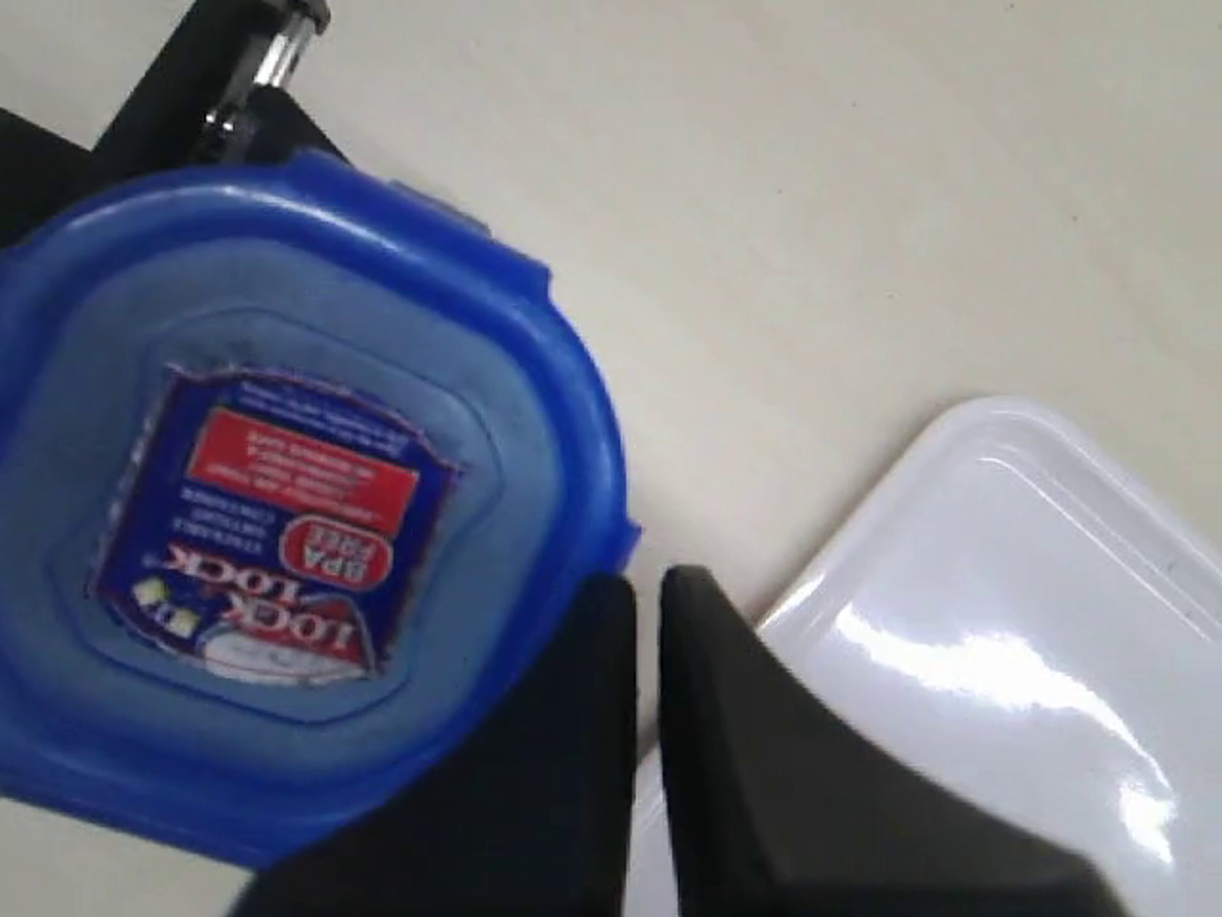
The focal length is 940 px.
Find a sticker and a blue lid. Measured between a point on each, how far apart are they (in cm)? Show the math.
Sticker: pixel (277, 514), depth ≈ 12.8 cm
Blue lid: pixel (312, 457), depth ≈ 12.8 cm
Offset in the image plane ≈ 0.9 cm
Depth offset = 12.8 − 12.8 = 0.0 cm
Straight-line distance = √(offset in the image plane² + depth offset²) = √(0.9² + 0.0²) = 0.9 cm
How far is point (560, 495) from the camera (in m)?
0.134
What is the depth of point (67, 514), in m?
0.124
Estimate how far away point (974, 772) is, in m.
0.308
